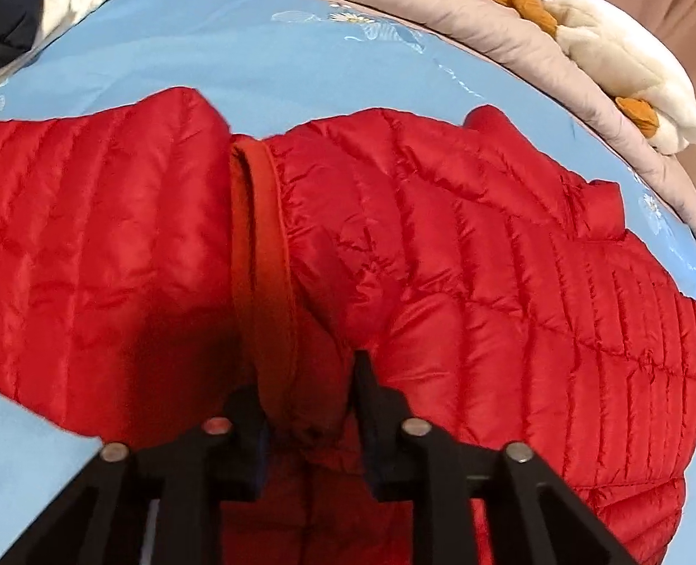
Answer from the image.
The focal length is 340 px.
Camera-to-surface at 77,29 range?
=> 21.0 centimetres.
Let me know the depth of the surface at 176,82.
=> 20.3 centimetres.
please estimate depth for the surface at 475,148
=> 20.4 centimetres.
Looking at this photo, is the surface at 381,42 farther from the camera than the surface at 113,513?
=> Yep.
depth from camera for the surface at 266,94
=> 22.0 centimetres.
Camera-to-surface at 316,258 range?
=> 11.4 centimetres.
